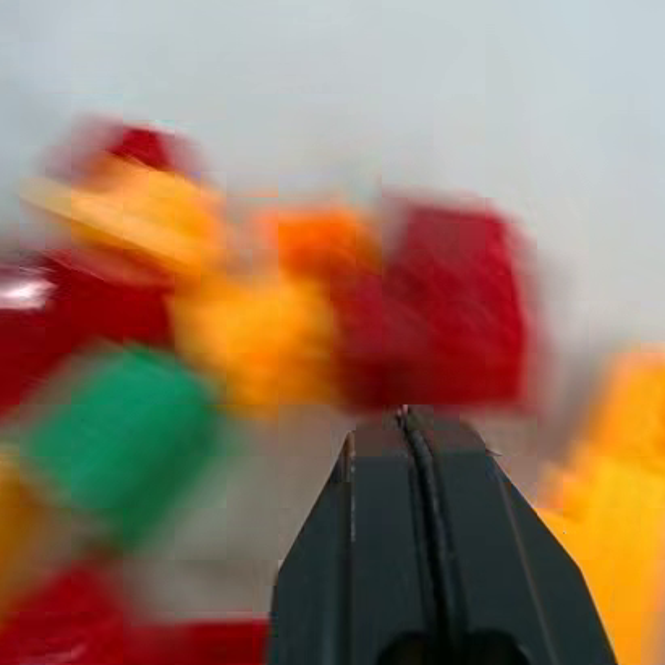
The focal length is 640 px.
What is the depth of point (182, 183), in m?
0.194
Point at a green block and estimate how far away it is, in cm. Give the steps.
Pixel: (122, 445)
Edge pixels: (62, 503), (197, 374)
Apparent size = √((197 - 62)² + (503 - 374)²) = 187 px
Physical size ≈ 4.0 cm
Distance = focal length × physical size / apparent size = 640 × 4.0 / 187 = 13.7 cm
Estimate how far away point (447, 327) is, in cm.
14.9
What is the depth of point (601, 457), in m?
0.130
